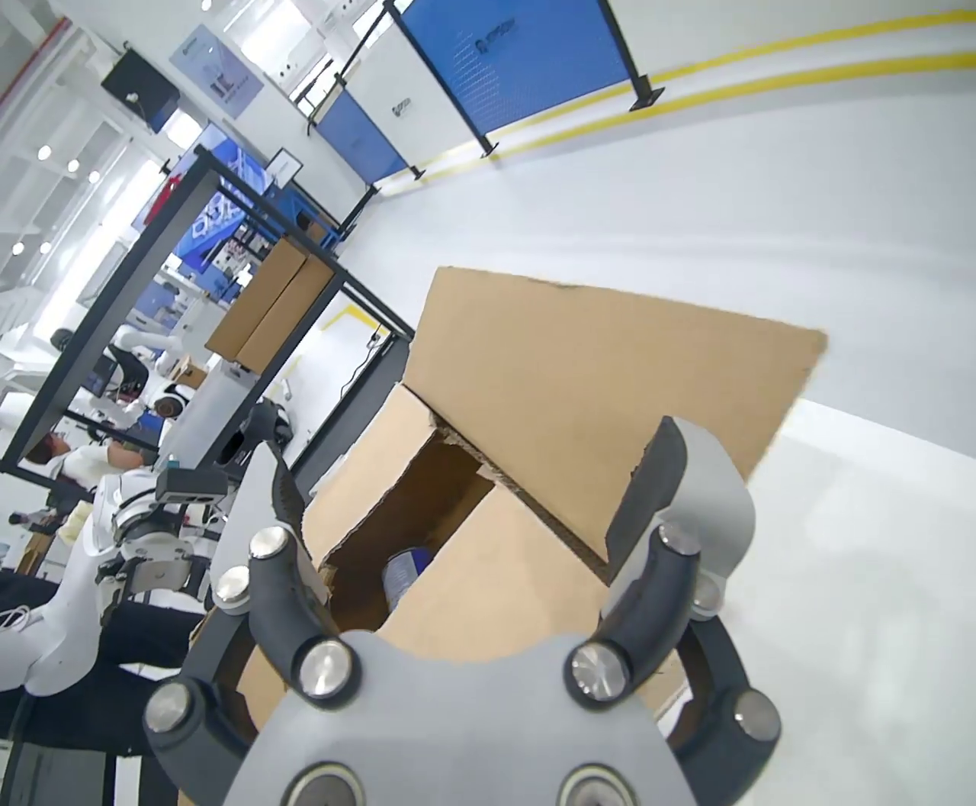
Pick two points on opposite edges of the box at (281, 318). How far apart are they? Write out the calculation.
Real size ≈ 29.3 cm
Edge pixels: (246, 367), (322, 263)
Size in pixels = sqrt((322 - 246)^2 + (367 - 263)^2) = 129 px
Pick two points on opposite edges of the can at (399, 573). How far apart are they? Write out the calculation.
Real size ≈ 5.6 cm
Edge pixels: (385, 592), (420, 547)
Size in pixels = sqrt((420 - 385)^2 + (592 - 547)^2) = 57 px
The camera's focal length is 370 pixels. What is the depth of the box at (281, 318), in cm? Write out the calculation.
Distance = focal length * real size / size in pixels = 370 * 29.3 / 129 = 84.0 cm
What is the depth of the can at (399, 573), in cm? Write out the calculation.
Distance = focal length * real size / size in pixels = 370 * 5.6 / 57 = 36.4 cm
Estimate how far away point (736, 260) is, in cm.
105.5
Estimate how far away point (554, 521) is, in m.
0.198
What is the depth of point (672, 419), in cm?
9.6
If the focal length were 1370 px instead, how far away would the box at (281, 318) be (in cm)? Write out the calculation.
Distance = focal length * real size / size in pixels = 1370 * 29.3 / 129 = 311.2 cm
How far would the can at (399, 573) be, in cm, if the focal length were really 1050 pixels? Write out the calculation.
Distance = focal length * real size / size in pixels = 1050 * 5.6 / 57 = 103.2 cm
